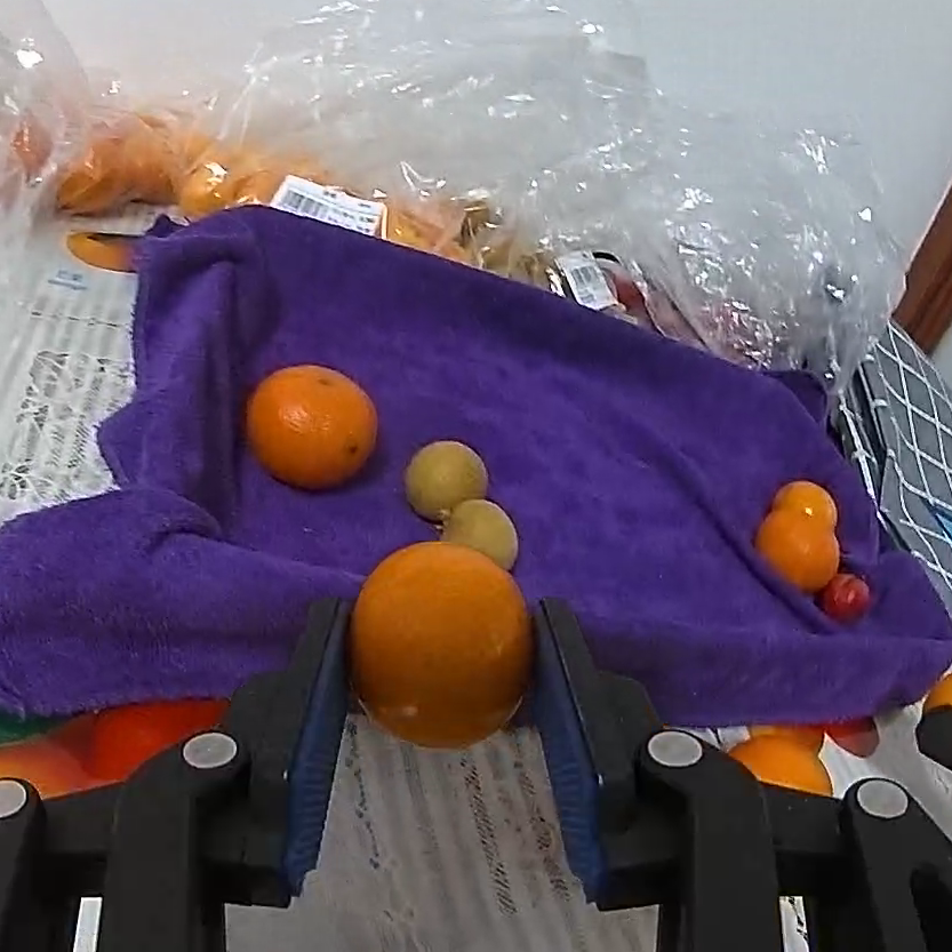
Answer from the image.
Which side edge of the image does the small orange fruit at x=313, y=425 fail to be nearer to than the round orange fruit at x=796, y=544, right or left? right
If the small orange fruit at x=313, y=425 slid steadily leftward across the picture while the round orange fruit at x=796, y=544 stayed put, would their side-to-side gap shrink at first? no
